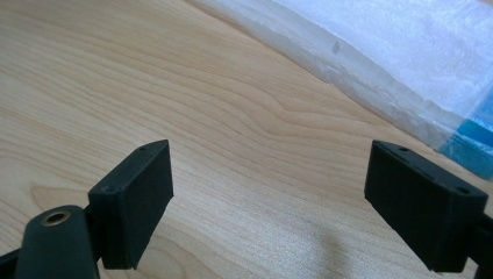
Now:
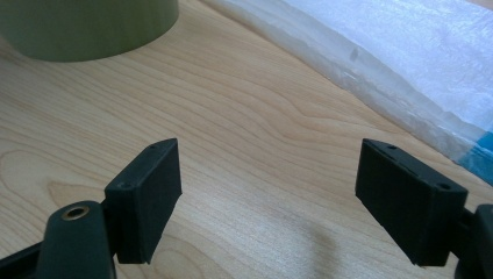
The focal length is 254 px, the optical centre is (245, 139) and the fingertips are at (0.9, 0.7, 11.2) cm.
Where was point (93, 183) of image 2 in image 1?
[78, 186]
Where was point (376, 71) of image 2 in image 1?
[357, 63]
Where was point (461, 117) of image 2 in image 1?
[440, 106]
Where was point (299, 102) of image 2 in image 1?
[282, 98]
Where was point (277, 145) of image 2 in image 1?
[260, 141]
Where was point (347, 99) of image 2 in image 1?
[329, 92]
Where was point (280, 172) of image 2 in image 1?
[263, 167]
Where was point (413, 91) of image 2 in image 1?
[394, 81]
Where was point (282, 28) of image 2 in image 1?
[265, 25]
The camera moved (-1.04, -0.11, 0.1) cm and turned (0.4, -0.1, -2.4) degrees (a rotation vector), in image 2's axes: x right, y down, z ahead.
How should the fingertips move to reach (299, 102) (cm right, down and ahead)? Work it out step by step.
Match in image 1: (282, 98)
Lens distortion: small
Without the rotation = (282, 98) rotated by (-0.4, 0.1, 2.4) degrees = (284, 101)
Parallax in x = 284 - 299 = -15 px
Pixels from centre = 284 - 245 = 39 px
Depth = (focal length * move right - pixels from centre * move ahead) / parallax = (254 * (-1.04) - 39 * 0.1) / (-15) = (-264.16 - 3.9) / (-15) = -268.06 / (-15) = 17.9 cm
Right of the camera = (x - centre x) * depth / focal length = (299 - 245) * 17.9 / 254 = 3.8 cm
Down from the camera = (y - centre y) * depth / focal length = (102 - 139) * 17.9 / 254 = -2.6 cm
From the fingertips = (right, down, depth) - fingertips = (3.8, -2.6, 17.9) - (0.9, 0.7, 11.2) = (2.9, -3.3, 6.7) cm
Between the fingers? no
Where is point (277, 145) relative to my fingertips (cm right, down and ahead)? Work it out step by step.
Match in image 1: (260, 141)
Lens distortion: small
Without the rotation = (260, 141) rotated by (-0.4, 0.1, 2.4) degrees = (260, 143)
Parallax in x = 260 - 277 = -17 px
Pixels from centre = 260 - 245 = 15 px
Depth = (focal length * move right - pixels from centre * move ahead) / parallax = (254 * (-1.04) - 15 * 0.1) / (-17) = (-264.16 - 1.5) / (-17) = -265.66 / (-17) = 15.6 cm
Right of the camera = (x - centre x) * depth / focal length = (277 - 245) * 15.6 / 254 = 2.0 cm
Down from the camera = (y - centre y) * depth / focal length = (145 - 139) * 15.6 / 254 = 0.4 cm
From the fingertips = (right, down, depth) - fingertips = (2.0, 0.4, 15.6) - (0.9, 0.7, 11.2) = (1.1, -0.3, 4.4) cm
Between the fingers? no
